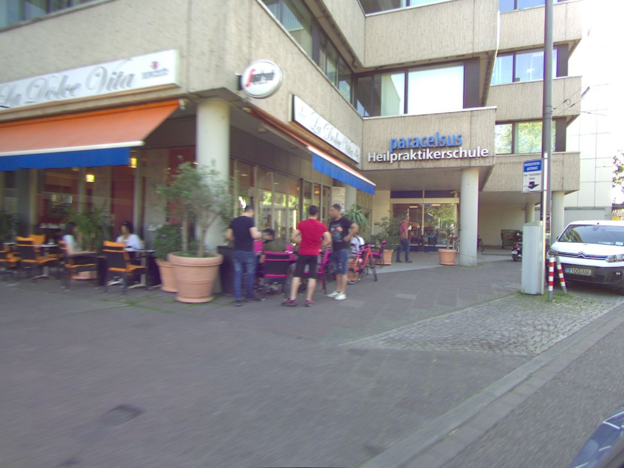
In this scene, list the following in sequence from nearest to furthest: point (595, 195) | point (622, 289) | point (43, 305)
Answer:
point (43, 305) → point (622, 289) → point (595, 195)

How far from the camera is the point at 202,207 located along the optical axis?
6460mm

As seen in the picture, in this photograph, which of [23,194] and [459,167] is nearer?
[23,194]

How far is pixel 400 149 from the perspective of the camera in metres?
14.8

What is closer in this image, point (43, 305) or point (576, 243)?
point (43, 305)

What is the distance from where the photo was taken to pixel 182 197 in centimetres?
638

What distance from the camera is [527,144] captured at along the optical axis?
22.4 m

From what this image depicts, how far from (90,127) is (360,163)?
9806 millimetres

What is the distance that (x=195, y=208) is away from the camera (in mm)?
6577

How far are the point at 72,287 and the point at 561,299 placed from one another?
9.87 m

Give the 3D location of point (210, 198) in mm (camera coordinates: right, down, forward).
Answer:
(-1822, -610, 6930)

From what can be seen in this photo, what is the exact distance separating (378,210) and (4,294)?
1899 centimetres

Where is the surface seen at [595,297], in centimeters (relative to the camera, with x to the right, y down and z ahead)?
(627, 135, 871)

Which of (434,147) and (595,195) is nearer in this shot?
(434,147)

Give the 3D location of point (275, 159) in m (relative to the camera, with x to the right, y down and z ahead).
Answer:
(-1.06, -2.04, 11.00)

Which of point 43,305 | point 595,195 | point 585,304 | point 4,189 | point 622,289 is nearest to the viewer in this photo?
point 43,305

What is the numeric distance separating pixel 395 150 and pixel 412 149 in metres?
0.63

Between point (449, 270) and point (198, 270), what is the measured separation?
8704mm

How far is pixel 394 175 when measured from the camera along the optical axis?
56.7 ft

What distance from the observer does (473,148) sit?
1384 centimetres

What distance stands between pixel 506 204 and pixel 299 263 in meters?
33.9

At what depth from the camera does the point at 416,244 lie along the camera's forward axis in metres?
22.7

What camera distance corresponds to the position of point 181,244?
23.0 ft
